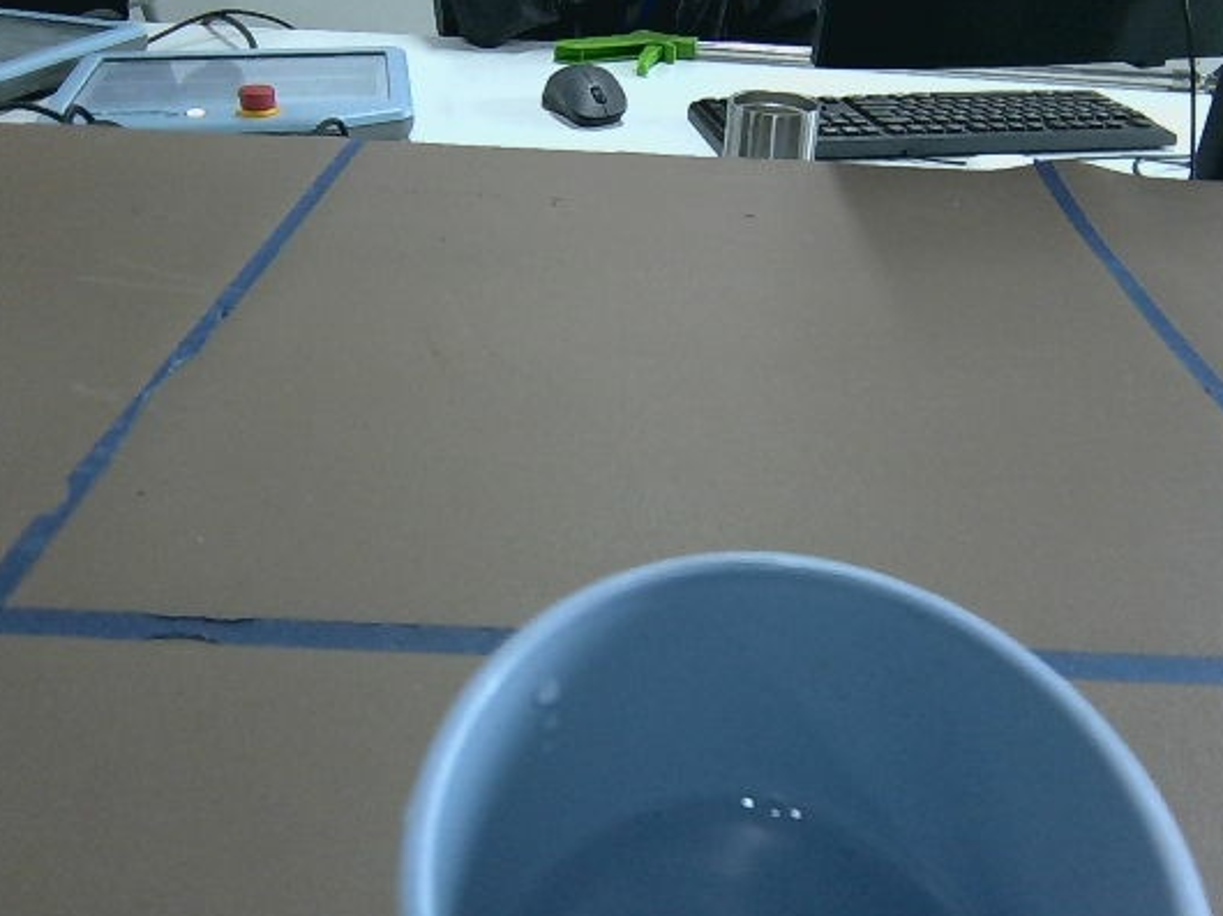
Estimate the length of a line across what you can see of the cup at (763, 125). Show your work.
Physical size ≈ 5.3 cm
Opposite edges: (727, 122), (815, 130)
Size in pixels = √((815 − 727)² + (130 − 122)²) = 88 px
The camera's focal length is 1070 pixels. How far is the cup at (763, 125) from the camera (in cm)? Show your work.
Depth = focal length × physical size ÷ size in pixels = 1070 × 5.3 ÷ 88 = 64.4 cm
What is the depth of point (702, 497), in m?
0.345
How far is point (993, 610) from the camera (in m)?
0.305
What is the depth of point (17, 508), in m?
0.324
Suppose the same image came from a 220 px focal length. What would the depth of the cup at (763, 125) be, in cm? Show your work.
Depth = focal length × physical size ÷ size in pixels = 220 × 5.3 ÷ 88 = 13.2 cm
